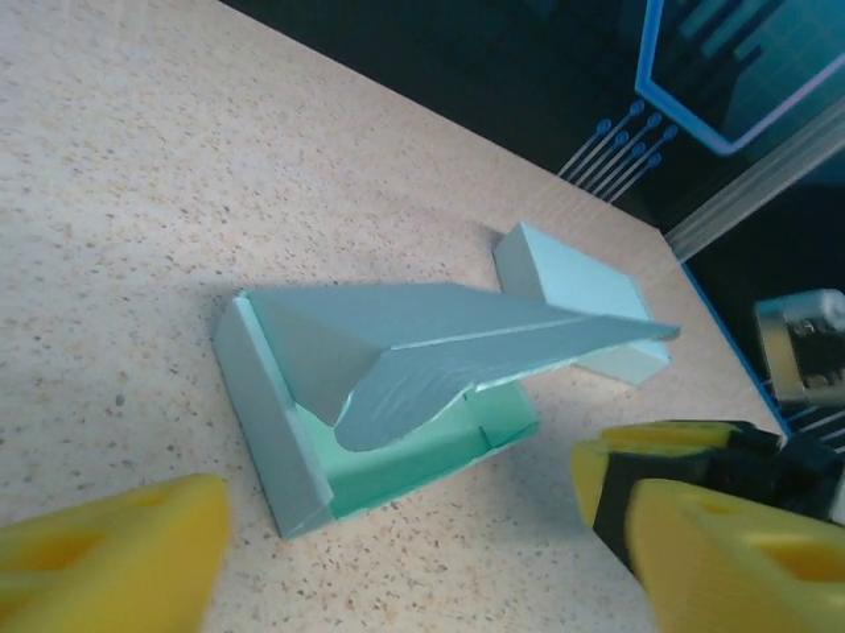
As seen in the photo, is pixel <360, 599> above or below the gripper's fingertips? below
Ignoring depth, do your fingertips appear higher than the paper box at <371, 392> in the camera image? no
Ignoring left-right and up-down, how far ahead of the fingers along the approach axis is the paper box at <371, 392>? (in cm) 5.8
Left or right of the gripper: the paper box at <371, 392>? left
